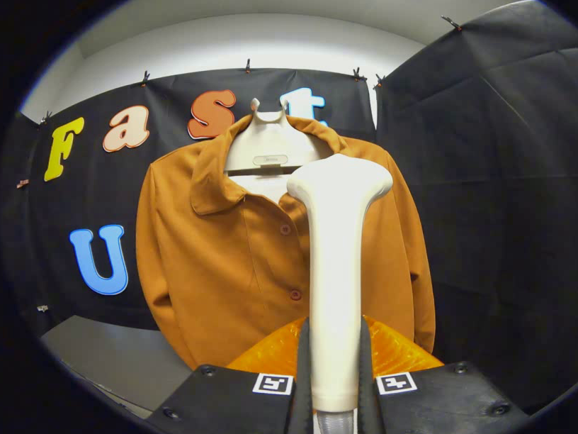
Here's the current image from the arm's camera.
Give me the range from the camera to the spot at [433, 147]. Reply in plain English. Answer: Estimated at 0.701 metres.
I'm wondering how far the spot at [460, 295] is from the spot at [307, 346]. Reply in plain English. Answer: Roughly 0.753 metres in a straight line.
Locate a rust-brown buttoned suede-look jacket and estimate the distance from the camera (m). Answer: [218, 257], 0.298 metres
